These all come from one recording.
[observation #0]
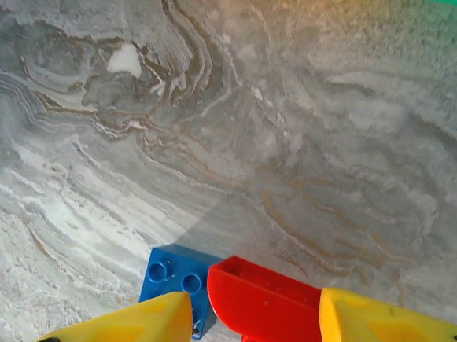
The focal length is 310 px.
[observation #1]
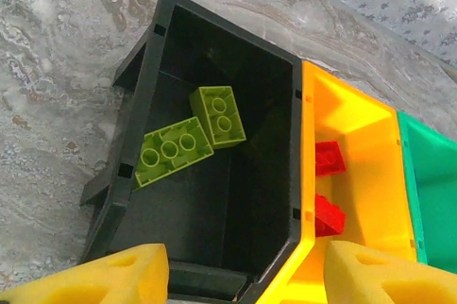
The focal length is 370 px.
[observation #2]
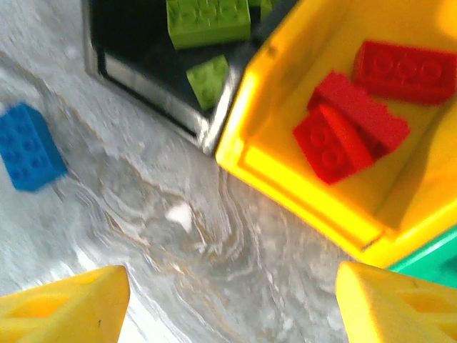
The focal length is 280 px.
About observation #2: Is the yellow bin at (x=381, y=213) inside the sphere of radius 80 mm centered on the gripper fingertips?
no

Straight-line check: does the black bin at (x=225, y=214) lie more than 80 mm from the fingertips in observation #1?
yes

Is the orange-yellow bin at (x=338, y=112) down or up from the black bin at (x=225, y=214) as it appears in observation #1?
up

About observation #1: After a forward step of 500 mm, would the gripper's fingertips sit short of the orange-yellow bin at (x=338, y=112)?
no

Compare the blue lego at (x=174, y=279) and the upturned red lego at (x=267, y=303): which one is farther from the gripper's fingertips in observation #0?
the blue lego

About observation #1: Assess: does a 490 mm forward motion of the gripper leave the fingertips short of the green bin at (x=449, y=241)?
no

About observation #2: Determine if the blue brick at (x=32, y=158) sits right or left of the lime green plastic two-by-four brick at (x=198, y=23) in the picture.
left

